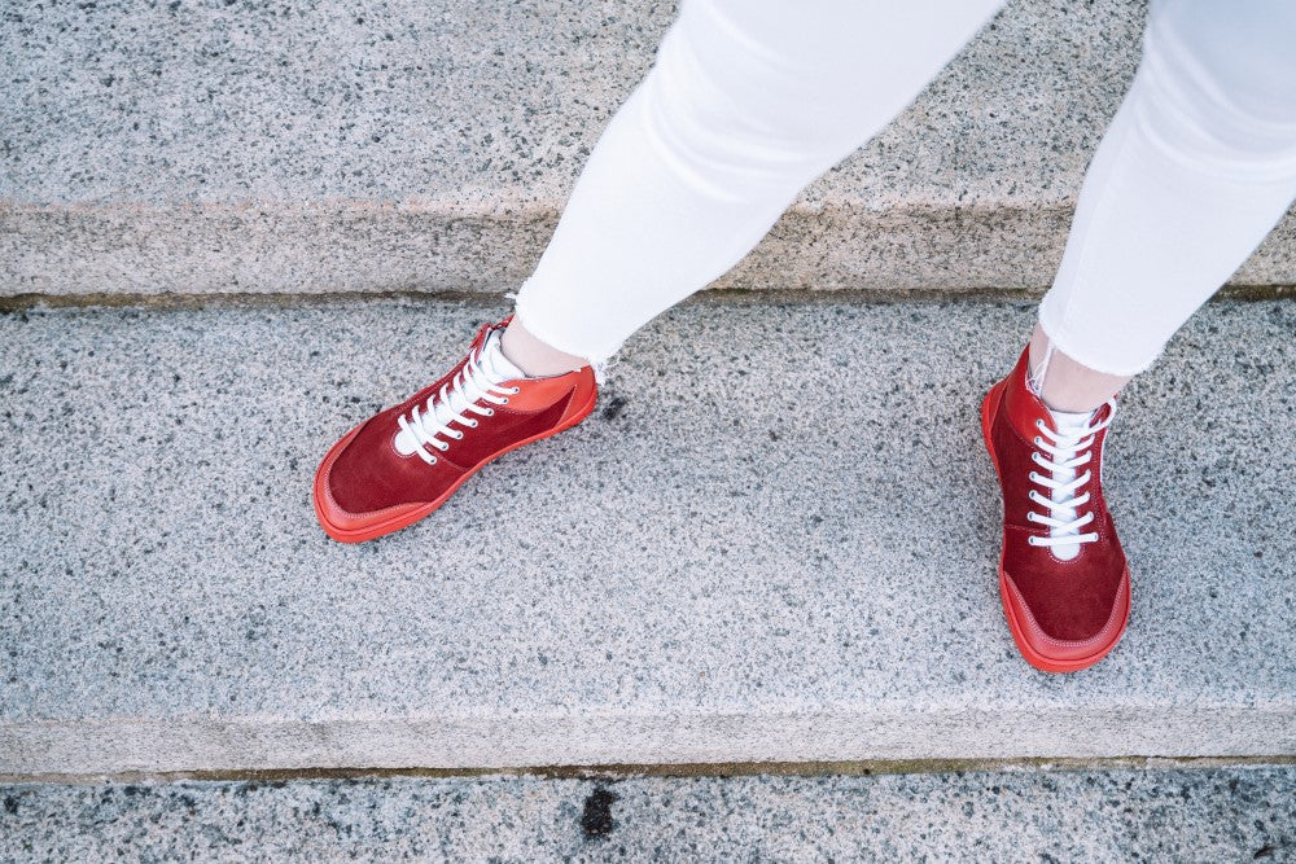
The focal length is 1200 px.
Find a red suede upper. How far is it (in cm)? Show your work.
Location: (1037, 566)
Edges: (1008, 375), (1086, 639)
Size in pixels = sqrt((1086 - 1008)^2 + (639 - 375)^2) = 275 px
True size: about 21.0 cm
Distance from the camera = focal length * true size / size in pixels = 1200 * 21.0 / 275 = 91.6 cm
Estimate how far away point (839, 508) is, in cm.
97.6
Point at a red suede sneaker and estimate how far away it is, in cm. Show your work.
Location: (1054, 529)
Edges: (1023, 352), (1080, 669)
Size in pixels = sqrt((1080 - 1023)^2 + (669 - 352)^2) = 322 px
True size: about 24.6 cm
Distance from the camera = focal length * true size / size in pixels = 1200 * 24.6 / 322 = 91.7 cm
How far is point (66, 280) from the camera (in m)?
1.05
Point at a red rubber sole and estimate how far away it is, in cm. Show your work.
Location: (1005, 588)
Edges: (981, 402), (1072, 671)
Size in pixels = sqrt((1072 - 981)^2 + (671 - 402)^2) = 284 px
True size: about 21.4 cm
Distance from the camera = focal length * true size / size in pixels = 1200 * 21.4 / 284 = 90.4 cm
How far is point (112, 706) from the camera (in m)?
0.89
